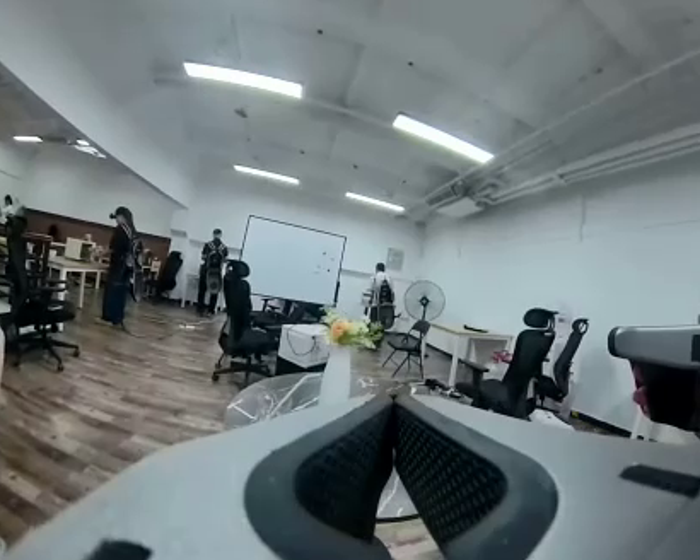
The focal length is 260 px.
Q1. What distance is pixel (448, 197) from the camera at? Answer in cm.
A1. Depth: 443 centimeters.

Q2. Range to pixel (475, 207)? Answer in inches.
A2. It's 162 inches away.

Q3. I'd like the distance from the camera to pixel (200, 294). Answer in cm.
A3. Roughly 510 centimeters from the viewpoint.

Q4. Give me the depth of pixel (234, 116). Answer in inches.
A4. 147 inches, roughly.

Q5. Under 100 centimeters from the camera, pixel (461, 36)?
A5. No.

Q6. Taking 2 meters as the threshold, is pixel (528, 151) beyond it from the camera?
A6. Yes.

